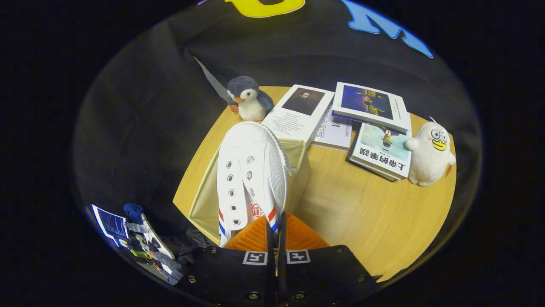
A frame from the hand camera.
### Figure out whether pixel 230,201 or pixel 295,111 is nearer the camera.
pixel 230,201

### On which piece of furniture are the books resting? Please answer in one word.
Table

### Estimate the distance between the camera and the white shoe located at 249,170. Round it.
5in

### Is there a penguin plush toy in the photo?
Yes, a penguin plush toy is visible.

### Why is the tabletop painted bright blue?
It is not blue; it is light brown.

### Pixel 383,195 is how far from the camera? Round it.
12in

